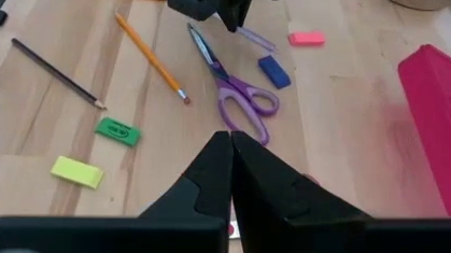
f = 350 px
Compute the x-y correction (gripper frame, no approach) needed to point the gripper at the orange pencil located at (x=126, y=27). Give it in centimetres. 10 centimetres to the left, then 4 centimetres down.
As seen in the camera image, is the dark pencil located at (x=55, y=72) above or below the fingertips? Above.
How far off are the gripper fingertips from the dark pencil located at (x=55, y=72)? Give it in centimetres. 36 centimetres.
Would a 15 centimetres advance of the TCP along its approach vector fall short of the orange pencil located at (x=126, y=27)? Yes.
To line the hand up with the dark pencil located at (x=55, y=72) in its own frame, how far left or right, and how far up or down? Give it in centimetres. 18 centimetres to the left, then 8 centimetres down.
